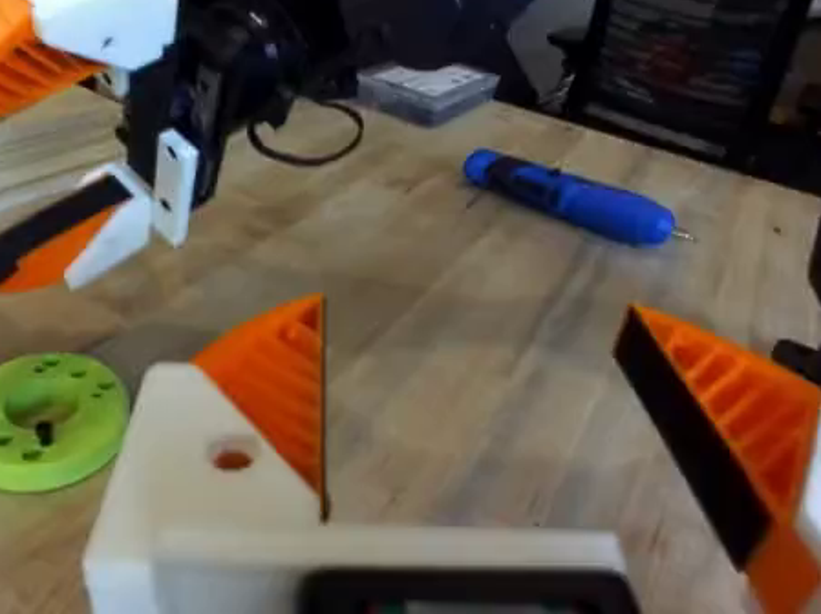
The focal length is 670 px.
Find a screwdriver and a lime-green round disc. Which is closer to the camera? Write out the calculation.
Screwdriver: at (626, 218), depth ≈ 62.2 cm
Lime-green round disc: at (41, 412), depth ≈ 38.3 cm
Comparison: 38.3 < 62.2
Answer: lime-green round disc
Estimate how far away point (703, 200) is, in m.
0.77
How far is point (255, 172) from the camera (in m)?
0.69
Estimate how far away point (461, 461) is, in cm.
39.6
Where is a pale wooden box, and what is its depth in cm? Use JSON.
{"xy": [21, 165], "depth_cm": 58.3}
